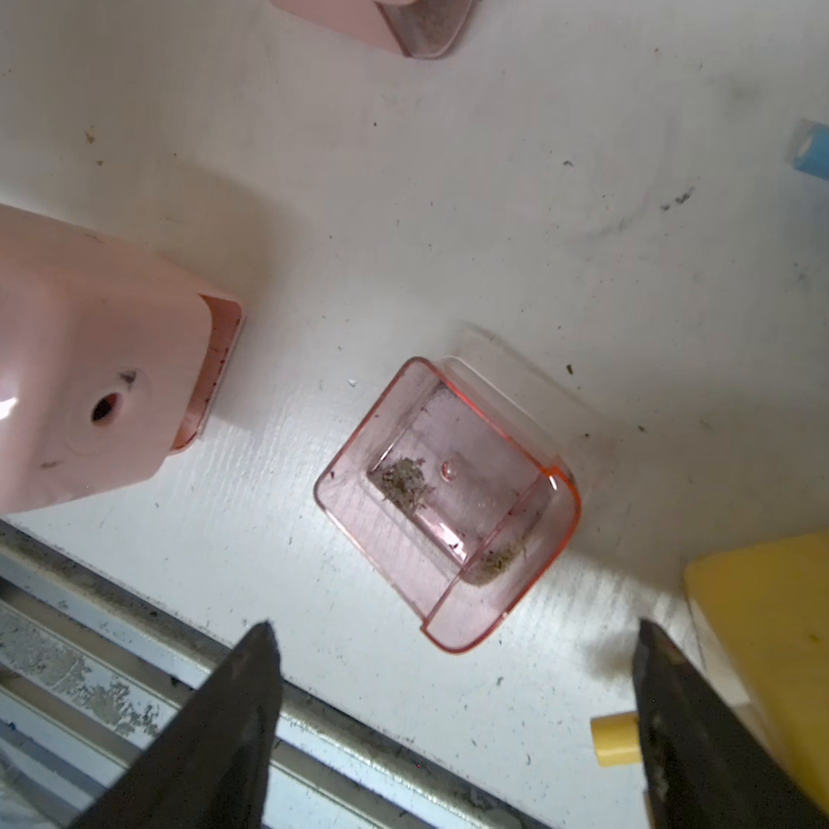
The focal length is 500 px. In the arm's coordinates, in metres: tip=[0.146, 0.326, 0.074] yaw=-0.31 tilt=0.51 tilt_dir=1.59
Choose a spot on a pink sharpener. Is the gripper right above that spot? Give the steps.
Pink sharpener: pixel (457, 505)
Where the gripper would land: (491, 551)
Offset right in the picture ~ -0.011 m
Offset up in the picture ~ 0.014 m
Picture right, in the arm's axes = (cos(yaw), sin(yaw)) = (cos(-0.31), sin(-0.31)) = (0.952, -0.305)
Picture up, in the arm's axes = (-sin(yaw), cos(yaw)) = (0.305, 0.952)
Move = offset right * picture right + offset up * picture up = -0.011 * (0.952, -0.305) + 0.014 * (0.305, 0.952) = (-0.006, 0.017) m
New position = tip + move = (0.146, 0.326) + (-0.006, 0.017) = (0.140, 0.343) m
Distance to move = sqrt((-0.006)**2 + 0.017**2) = 0.018 m
Lined up (within 0.02 m)? 0.018 < 0.02, so yes
